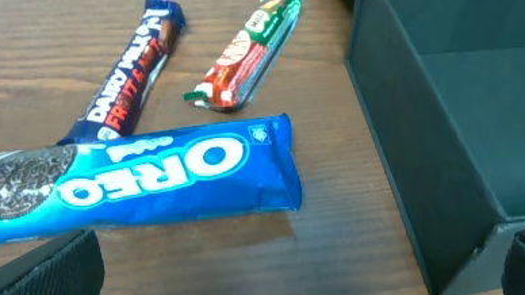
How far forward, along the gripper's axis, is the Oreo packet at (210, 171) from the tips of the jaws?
around 4.4 in
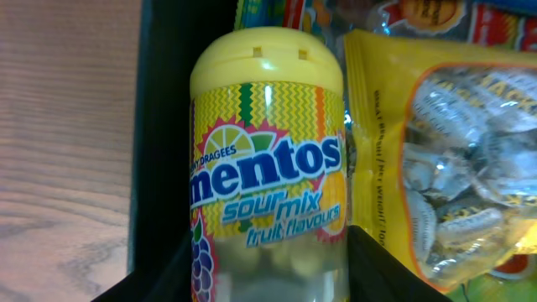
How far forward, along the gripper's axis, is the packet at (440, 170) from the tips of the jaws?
around 1.3 in
